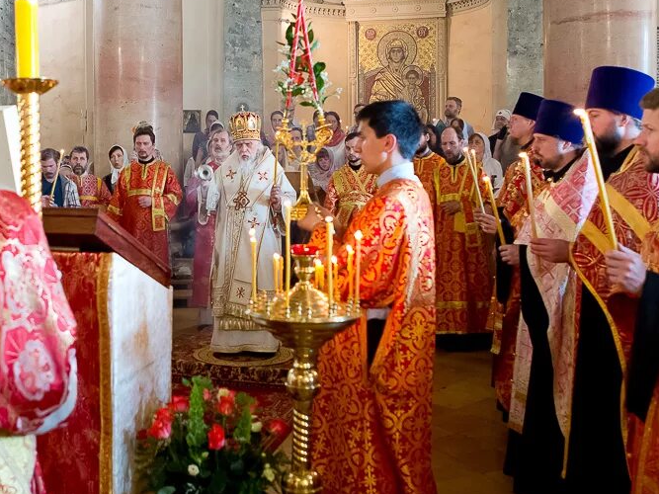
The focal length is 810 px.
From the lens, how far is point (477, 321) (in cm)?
819

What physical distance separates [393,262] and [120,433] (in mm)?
1221

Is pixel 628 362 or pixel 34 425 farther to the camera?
pixel 628 362

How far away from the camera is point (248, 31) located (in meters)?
13.0

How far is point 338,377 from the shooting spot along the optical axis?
11.1 feet

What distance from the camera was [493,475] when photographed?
4749mm

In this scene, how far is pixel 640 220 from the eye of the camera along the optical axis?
3.25m

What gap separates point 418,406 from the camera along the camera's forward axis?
10.7 feet

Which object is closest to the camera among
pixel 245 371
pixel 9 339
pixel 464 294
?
pixel 9 339

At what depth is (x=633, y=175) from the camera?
3455 mm

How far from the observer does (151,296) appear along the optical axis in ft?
9.31

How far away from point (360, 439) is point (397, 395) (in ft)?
0.77

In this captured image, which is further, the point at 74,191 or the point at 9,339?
the point at 74,191

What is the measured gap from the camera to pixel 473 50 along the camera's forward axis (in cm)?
1366

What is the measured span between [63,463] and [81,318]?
50 centimetres

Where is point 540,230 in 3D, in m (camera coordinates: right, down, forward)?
(0.95, -0.08, 3.84)

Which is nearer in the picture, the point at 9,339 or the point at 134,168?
the point at 9,339

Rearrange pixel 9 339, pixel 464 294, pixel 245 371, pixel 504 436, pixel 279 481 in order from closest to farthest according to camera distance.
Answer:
pixel 9 339, pixel 279 481, pixel 504 436, pixel 245 371, pixel 464 294

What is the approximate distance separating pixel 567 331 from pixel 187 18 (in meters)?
10.4

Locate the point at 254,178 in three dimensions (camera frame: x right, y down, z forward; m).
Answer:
(-0.69, -0.63, 7.40)

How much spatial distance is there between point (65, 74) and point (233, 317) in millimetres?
9691

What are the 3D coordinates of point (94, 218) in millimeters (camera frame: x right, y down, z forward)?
(-679, -80, 2292)

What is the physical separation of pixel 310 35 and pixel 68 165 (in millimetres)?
8032
